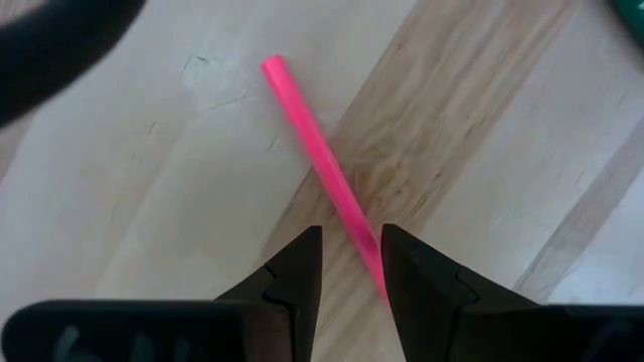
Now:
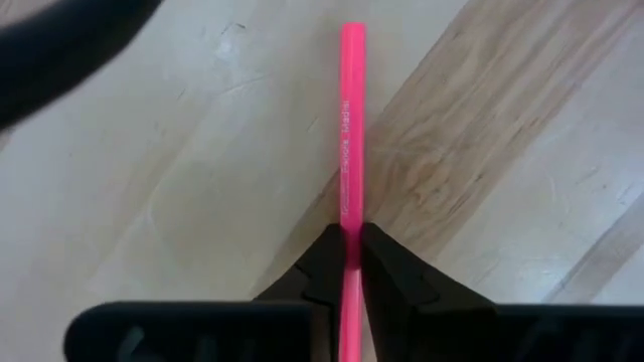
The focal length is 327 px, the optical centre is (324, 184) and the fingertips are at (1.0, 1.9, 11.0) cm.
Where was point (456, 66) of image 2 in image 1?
[404, 74]
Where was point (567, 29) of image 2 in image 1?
[506, 28]
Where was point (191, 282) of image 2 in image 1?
[184, 285]
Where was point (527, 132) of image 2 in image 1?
[479, 129]
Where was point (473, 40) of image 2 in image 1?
[417, 48]
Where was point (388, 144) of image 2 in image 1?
[346, 154]
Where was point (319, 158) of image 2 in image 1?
[285, 170]
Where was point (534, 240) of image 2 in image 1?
[498, 231]
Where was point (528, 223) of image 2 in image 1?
[490, 216]
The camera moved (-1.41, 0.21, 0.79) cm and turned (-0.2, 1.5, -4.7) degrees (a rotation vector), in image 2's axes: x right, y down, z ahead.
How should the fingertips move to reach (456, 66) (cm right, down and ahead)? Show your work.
Match in image 1: (404, 74)
Lens distortion: small
Corrected for the turn = (404, 74) rotated by (0.2, -1.5, 4.7) degrees = (404, 80)
Parallax in x = 404 - 456 = -52 px
Pixels from centre = 404 - 324 = 80 px
Depth = (focal length · move right - pixels from centre · move ahead) / parallax = (327 · (-1.41) - 80 · 0.79) / (-52) = (-461.07 - 63.2) / (-52) = -524.27 / (-52) = 10.1 cm
Right of the camera = (x - centre x) · depth / focal length = (456 - 324) · 10.1 / 327 = 4.1 cm
Down from the camera = (y - centre y) · depth / focal length = (66 - 184) · 10.1 / 327 = -3.6 cm
From the fingertips = (right, down, depth) - fingertips = (4.1, -3.6, 10.1) - (1.0, 1.9, 11.0) = (3.1, -5.5, -0.9) cm
Between the fingers? no
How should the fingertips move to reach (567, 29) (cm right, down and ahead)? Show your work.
Match in image 1: (506, 28)
Lens distortion: small
Corrected for the turn = (506, 28) rotated by (0.2, -1.5, 4.7) degrees = (507, 44)
Parallax in x = 507 - 567 = -60 px
Pixels from centre = 507 - 324 = 183 px
Depth = (focal length · move right - pixels from centre · move ahead) / parallax = (327 · (-1.41) - 183 · 0.79) / (-60) = (-461.07 - 144.57) / (-60) = -605.64 / (-60) = 10.1 cm
Right of the camera = (x - centre x) · depth / focal length = (567 - 324) · 10.1 / 327 = 7.5 cm
Down from the camera = (y - centre y) · depth / focal length = (29 - 184) · 10.1 / 327 = -4.8 cm
From the fingertips = (right, down, depth) - fingertips = (7.5, -4.8, 10.1) - (1.0, 1.9, 11.0) = (6.5, -6.7, -0.9) cm
Between the fingers? no
